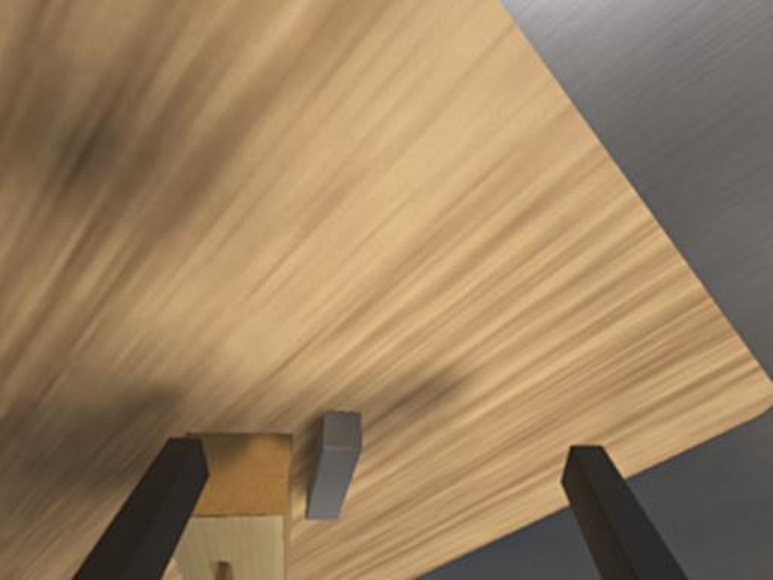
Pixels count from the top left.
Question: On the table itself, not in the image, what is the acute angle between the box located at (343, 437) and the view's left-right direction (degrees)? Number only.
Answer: 77

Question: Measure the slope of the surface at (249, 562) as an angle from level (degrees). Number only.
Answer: 0

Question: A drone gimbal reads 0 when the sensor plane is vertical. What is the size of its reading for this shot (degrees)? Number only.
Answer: 52

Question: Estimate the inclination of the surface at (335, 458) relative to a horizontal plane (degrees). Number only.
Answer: 0

